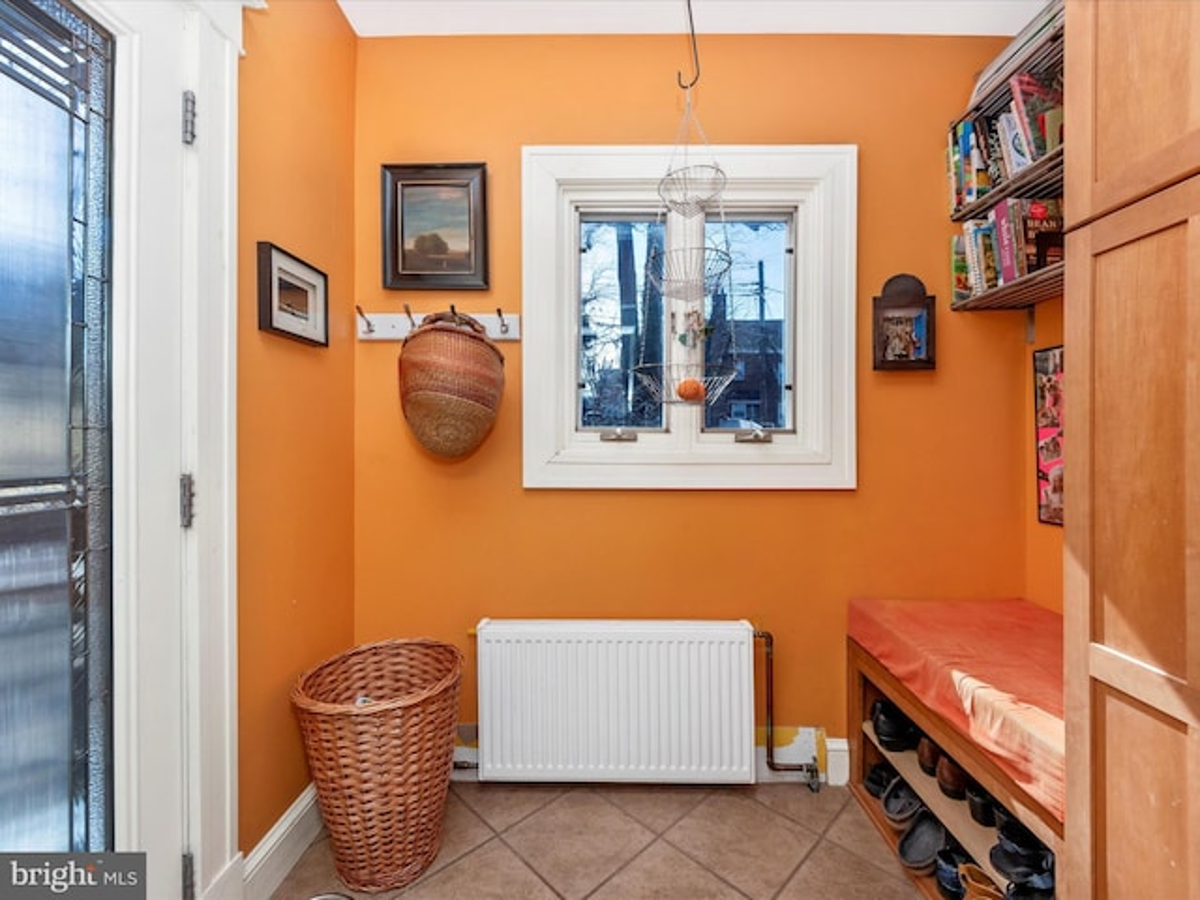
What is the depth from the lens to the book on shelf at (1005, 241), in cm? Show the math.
Edges: (1003, 200), (1012, 281)
True span across the line of sight ~ 25.4 cm
Apparent span = sqrt((1012 - 1003)**2 + (281 - 200)**2) = 81 px
Focal length ~ 500 px
Distance = focal length * true span / apparent span = 500 * 25.4 / 81 = 156.8 cm
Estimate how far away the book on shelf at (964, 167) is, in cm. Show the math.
Edges: (963, 120), (965, 203)
True span across the line of sight ~ 28.4 cm
Apparent span = sqrt((965 - 963)**2 + (203 - 120)**2) = 83 px
Distance = focal length * true span / apparent span = 500 * 28.4 / 83 = 171.1 cm
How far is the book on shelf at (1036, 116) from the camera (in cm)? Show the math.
Edges: (1028, 72), (1033, 160)
True span across the line of sight ~ 26.3 cm
Apparent span = sqrt((1033 - 1028)**2 + (160 - 72)**2) = 88 px
Distance = focal length * true span / apparent span = 500 * 26.3 / 88 = 149.4 cm
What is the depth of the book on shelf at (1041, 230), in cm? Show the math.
Edges: (1038, 198), (1042, 268)
True span across the line of sight ~ 20.9 cm
Apparent span = sqrt((1042 - 1038)**2 + (268 - 198)**2) = 70 px
Distance = focal length * true span / apparent span = 500 * 20.9 / 70 = 149.3 cm
